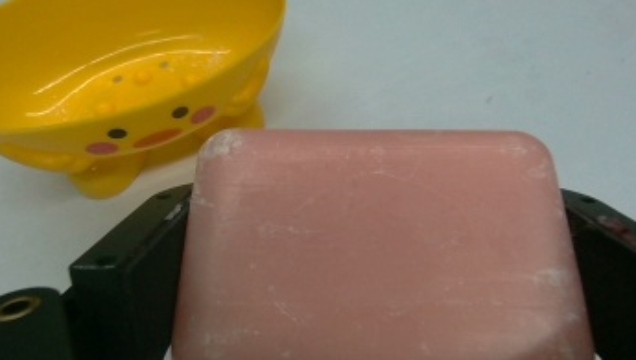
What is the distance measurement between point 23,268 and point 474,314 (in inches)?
6.76

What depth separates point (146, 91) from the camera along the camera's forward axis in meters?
0.173

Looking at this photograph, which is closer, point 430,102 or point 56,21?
point 56,21

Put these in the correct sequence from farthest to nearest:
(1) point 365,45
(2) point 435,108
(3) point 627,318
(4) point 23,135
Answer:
1. (1) point 365,45
2. (2) point 435,108
3. (4) point 23,135
4. (3) point 627,318

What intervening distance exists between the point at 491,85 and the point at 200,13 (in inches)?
5.83

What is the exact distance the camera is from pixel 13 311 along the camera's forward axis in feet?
0.208

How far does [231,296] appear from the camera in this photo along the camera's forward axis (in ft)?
0.235

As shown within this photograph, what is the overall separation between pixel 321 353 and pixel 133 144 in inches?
4.20

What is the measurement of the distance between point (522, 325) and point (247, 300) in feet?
0.159

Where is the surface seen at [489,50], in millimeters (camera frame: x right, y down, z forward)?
(96, -72, 220)

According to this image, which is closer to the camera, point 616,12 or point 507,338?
point 507,338

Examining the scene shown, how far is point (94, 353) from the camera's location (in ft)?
0.217

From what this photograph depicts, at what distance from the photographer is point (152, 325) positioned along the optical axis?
2.73 inches

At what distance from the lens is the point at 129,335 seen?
0.212 ft

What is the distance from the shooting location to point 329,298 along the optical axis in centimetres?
7.1

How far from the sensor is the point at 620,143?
0.629ft

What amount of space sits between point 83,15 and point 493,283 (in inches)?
7.03

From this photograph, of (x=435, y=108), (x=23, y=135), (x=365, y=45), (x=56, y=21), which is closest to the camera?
(x=23, y=135)

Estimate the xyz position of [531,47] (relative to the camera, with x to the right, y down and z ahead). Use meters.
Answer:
(0.121, -0.075, 0.223)

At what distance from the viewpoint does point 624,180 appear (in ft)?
0.597

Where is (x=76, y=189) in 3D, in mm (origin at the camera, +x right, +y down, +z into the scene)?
(-106, 4, 177)

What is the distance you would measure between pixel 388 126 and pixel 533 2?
0.136 metres

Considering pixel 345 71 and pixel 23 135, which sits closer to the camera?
pixel 23 135
